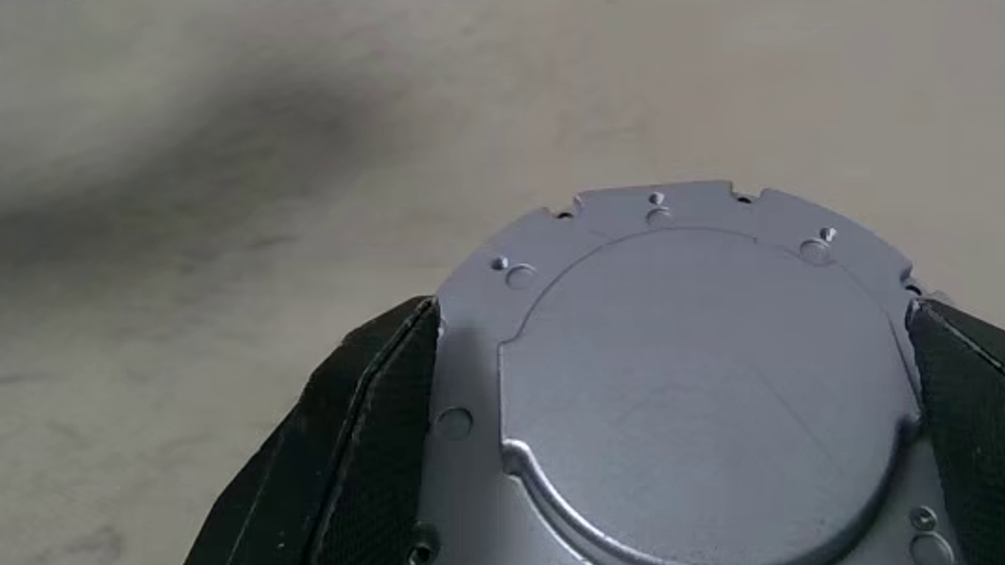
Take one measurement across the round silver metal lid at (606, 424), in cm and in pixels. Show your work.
Physical size: about 6.2 cm
Opposite edges: (433, 424), (917, 424)
Size in pixels = 917 - 433 = 484 px
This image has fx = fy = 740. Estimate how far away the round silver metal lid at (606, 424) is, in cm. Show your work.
Distance = focal length * physical size / size in pixels = 740 * 6.2 / 484 = 9.5 cm
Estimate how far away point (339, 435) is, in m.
0.071
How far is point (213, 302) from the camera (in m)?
0.174
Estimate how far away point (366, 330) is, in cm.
9.0
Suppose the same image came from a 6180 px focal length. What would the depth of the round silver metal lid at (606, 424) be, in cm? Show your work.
Distance = focal length * physical size / size in pixels = 6180 * 6.2 / 484 = 79.2 cm
